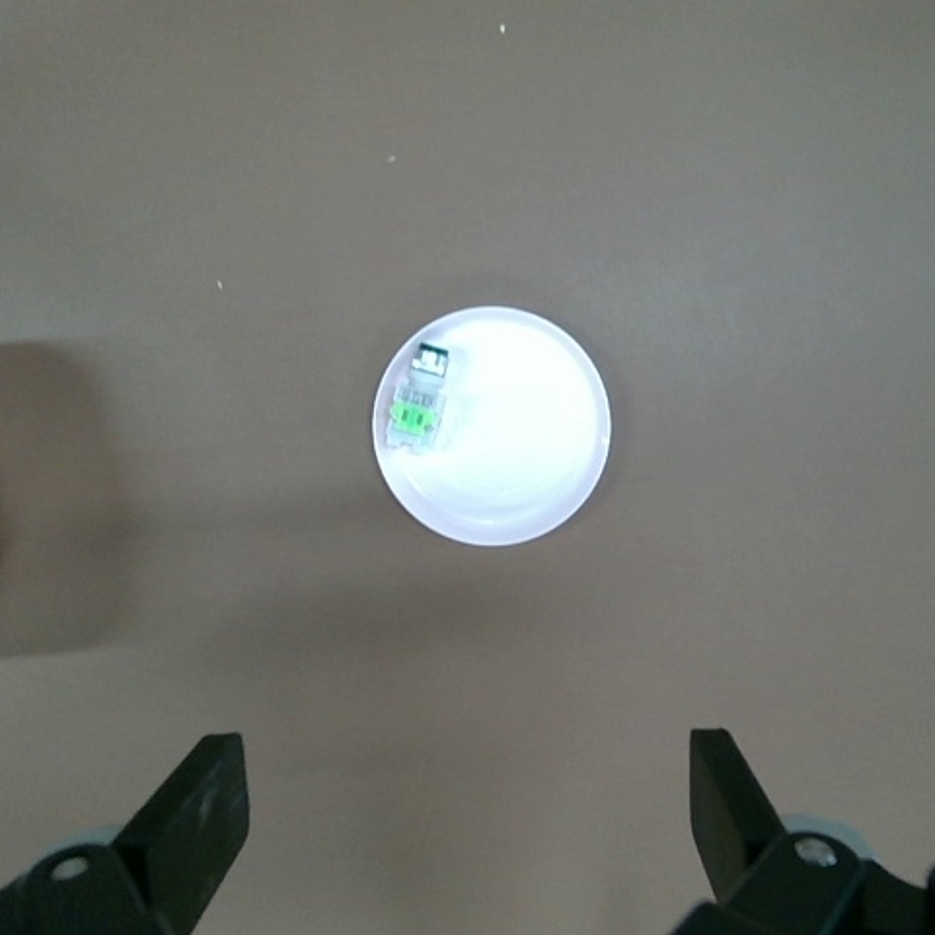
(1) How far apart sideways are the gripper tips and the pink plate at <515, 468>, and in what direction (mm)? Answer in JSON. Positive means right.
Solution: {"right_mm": 12}
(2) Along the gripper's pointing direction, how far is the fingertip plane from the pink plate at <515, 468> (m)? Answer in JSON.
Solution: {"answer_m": 0.443}
